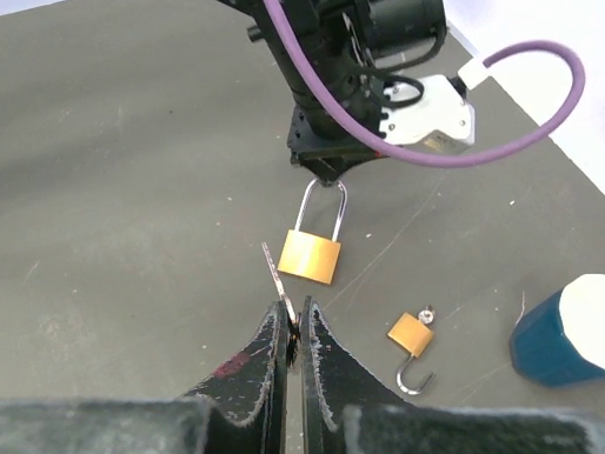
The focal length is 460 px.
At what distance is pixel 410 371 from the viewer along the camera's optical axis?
0.44 m

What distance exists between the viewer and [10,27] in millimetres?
632

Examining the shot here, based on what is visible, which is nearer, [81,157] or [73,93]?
[81,157]

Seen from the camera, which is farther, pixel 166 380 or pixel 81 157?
pixel 81 157

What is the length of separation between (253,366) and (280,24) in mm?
229

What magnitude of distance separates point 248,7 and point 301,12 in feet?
0.10

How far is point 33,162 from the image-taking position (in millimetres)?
527

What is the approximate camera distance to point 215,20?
0.67 meters

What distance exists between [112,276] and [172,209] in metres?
0.10

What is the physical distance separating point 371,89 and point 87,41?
449 millimetres

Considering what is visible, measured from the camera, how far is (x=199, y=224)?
504 mm

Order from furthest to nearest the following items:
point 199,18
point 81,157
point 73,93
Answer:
point 199,18 → point 73,93 → point 81,157

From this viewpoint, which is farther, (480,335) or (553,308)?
(480,335)

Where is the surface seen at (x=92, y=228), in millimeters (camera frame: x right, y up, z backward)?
(-223, -2, -491)

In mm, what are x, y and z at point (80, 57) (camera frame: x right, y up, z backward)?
(-291, 222, -615)

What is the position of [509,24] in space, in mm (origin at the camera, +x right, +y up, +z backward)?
(287, 281, -645)

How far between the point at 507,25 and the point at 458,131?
0.39 meters

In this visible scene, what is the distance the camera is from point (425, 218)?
0.53 metres

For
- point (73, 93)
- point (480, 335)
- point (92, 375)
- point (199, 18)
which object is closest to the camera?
point (92, 375)

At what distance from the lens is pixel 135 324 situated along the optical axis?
444 mm

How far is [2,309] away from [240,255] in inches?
9.20

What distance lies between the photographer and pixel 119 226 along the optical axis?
0.49 m

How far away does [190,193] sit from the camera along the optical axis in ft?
1.71
